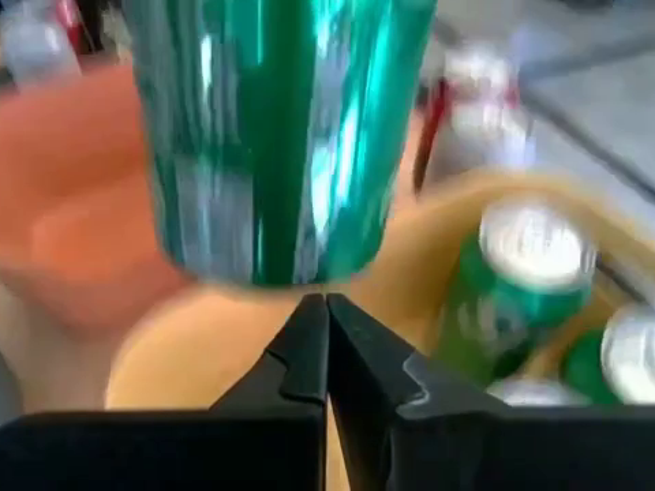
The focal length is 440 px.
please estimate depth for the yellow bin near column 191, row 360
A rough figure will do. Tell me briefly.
It's 230 mm away.
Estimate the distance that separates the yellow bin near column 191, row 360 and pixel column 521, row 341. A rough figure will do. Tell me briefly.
Roughly 176 mm.
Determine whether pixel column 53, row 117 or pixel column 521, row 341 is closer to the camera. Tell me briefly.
The closer one is pixel column 521, row 341.
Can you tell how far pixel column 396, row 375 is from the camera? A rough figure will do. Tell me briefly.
Roughly 68 mm from the viewpoint.
